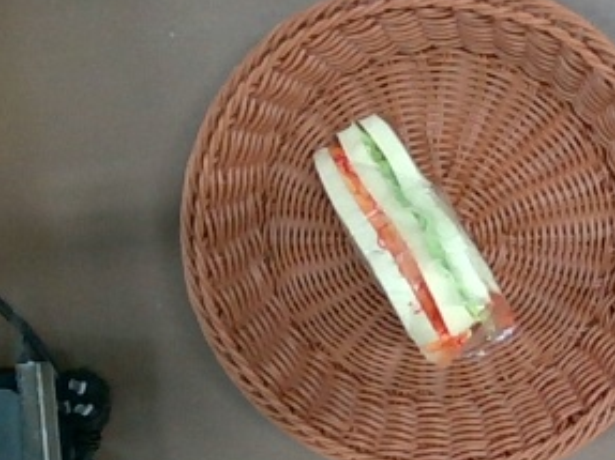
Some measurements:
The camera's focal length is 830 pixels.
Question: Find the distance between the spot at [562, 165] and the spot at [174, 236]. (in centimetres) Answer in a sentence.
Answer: The vector from the spot at [562, 165] to the spot at [174, 236] has a length of 24.8 cm.

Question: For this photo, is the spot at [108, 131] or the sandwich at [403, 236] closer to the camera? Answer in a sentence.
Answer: Between the spot at [108, 131] and the sandwich at [403, 236], the one that comes first in depth is the sandwich at [403, 236].

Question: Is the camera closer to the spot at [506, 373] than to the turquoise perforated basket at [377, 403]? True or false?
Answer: I don't see a turquoise perforated basket.

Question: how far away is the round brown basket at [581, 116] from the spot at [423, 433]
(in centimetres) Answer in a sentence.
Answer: The vector from the spot at [423, 433] to the round brown basket at [581, 116] has a length of 21.5 cm.

